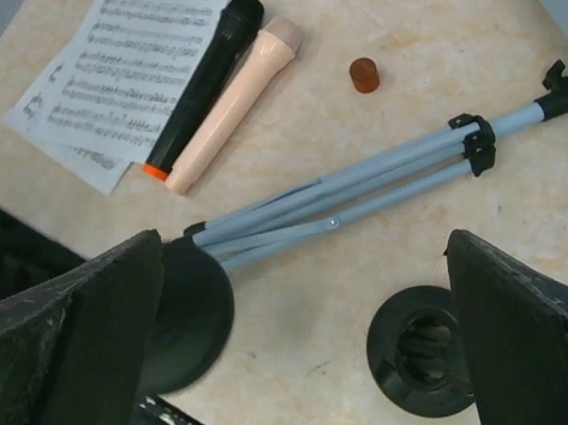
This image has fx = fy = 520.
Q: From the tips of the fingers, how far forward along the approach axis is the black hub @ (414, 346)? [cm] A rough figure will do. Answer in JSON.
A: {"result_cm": 9}
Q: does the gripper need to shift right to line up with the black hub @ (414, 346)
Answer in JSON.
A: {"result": true}
